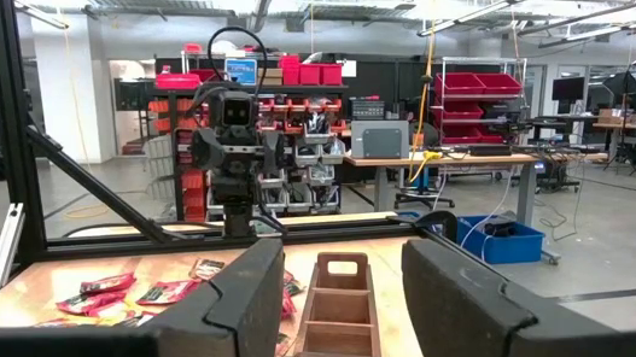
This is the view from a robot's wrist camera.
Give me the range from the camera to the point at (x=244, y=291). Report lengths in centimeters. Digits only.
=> 6.9
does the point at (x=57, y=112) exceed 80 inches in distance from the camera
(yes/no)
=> yes
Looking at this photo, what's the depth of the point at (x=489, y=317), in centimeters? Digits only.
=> 6.4
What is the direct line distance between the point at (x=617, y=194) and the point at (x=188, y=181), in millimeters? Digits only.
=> 4903
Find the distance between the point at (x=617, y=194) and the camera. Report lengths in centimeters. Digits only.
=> 472.1
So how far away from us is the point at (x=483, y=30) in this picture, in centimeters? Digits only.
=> 531.6
